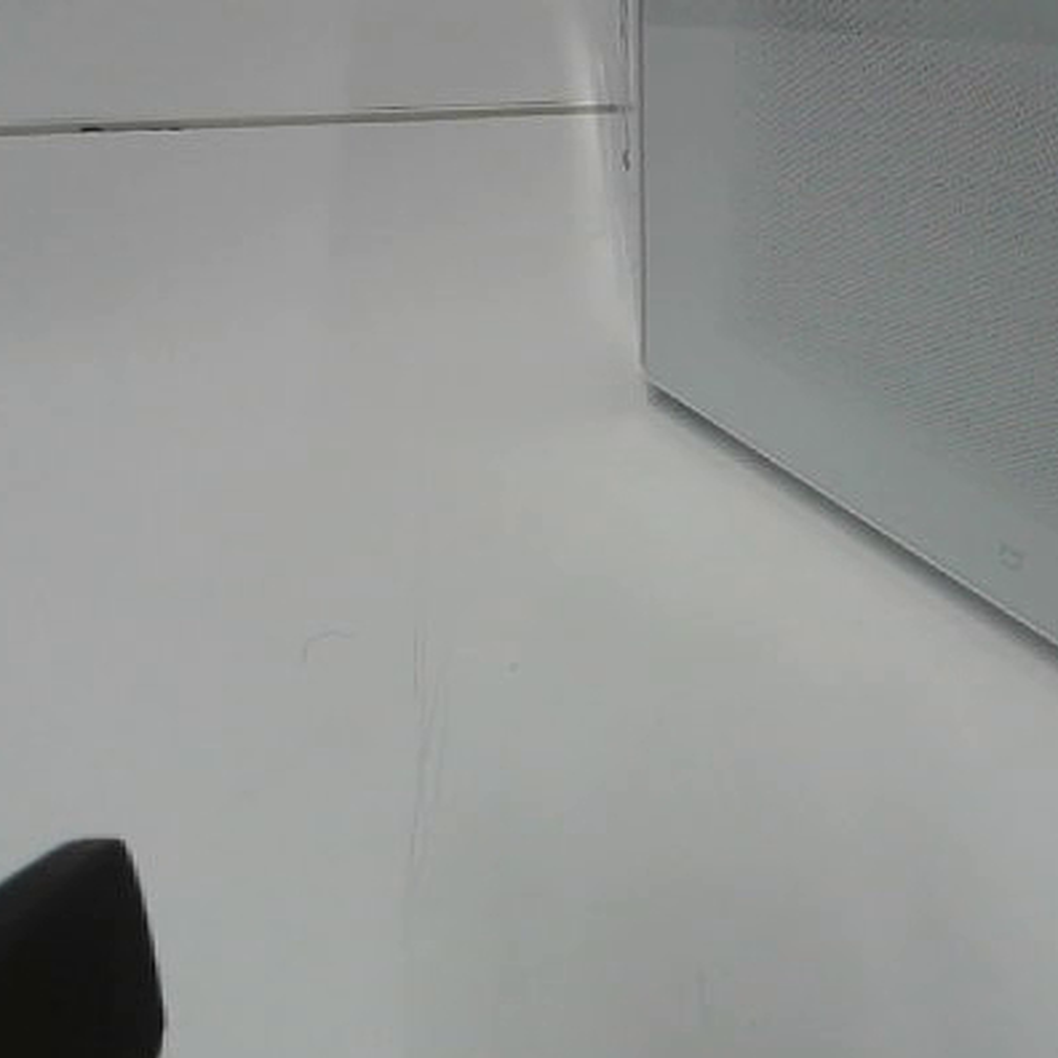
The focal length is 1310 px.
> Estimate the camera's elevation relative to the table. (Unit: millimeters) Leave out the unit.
366
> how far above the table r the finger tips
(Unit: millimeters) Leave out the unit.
254
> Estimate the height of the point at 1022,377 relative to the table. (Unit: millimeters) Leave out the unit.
109
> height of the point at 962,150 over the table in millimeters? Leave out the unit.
169
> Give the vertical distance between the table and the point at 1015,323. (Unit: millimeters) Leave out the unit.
126
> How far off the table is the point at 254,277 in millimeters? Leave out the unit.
0
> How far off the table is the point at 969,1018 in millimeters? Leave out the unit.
0
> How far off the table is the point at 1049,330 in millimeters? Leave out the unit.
128
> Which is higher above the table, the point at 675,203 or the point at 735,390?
point at 675,203
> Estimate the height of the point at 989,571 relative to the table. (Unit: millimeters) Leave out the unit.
22
